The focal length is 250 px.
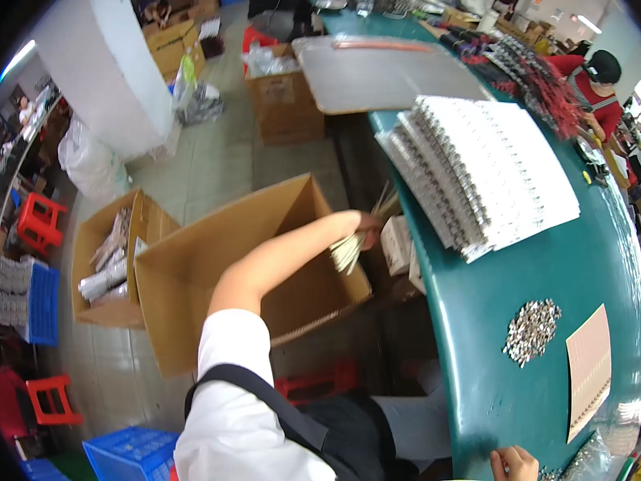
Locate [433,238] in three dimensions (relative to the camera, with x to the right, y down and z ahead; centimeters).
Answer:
(17.2, -0.4, 35.3)

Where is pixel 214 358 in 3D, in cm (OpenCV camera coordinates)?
(-10.5, 11.2, 20.5)

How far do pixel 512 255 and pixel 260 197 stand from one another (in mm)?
597

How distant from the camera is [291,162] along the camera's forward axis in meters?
1.305

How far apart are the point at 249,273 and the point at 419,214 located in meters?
0.271

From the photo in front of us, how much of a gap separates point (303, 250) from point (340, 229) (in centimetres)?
9.1

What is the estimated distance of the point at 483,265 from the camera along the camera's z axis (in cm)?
33.1

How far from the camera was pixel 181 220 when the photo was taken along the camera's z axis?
1.177 meters

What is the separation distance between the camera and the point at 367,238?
48.6 centimetres

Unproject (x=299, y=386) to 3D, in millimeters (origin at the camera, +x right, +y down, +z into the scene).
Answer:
(-87, 544, 816)

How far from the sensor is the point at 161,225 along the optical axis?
32.37 inches

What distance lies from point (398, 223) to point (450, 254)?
0.338 feet

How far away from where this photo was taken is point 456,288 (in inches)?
12.67

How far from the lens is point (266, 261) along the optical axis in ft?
1.137

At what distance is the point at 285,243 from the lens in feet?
1.246

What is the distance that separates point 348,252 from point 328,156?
3.178 feet

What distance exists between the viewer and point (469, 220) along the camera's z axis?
0.946 feet
